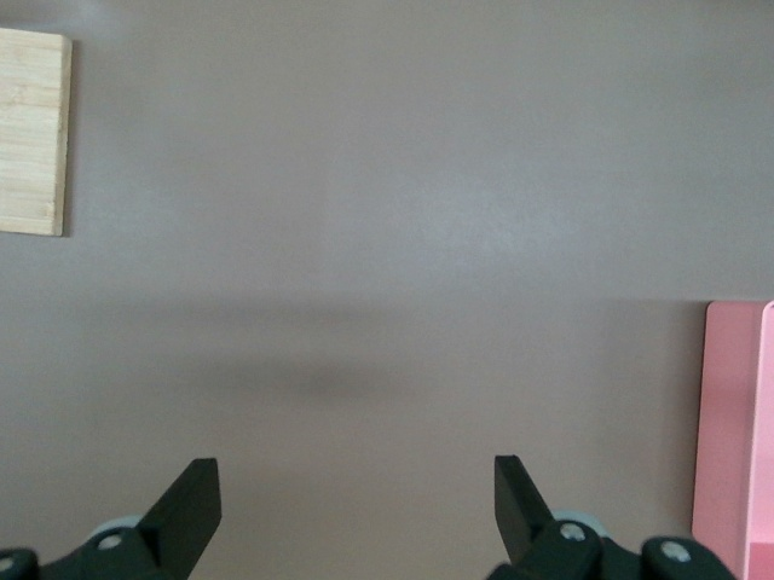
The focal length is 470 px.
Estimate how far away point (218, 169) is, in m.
0.57
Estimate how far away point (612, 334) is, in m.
0.57
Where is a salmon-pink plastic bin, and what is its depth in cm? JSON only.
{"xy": [734, 459], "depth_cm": 50.0}
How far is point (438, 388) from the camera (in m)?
0.58
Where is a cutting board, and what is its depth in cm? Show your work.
Position in the image: (33, 57)
Edge pixels: (35, 33), (35, 233)
Apparent span = 233 - 33 = 200 px
Physical span: about 23.8 cm
Distance from the camera = focal length * physical span / apparent span = 470 * 23.8 / 200 = 55.9 cm
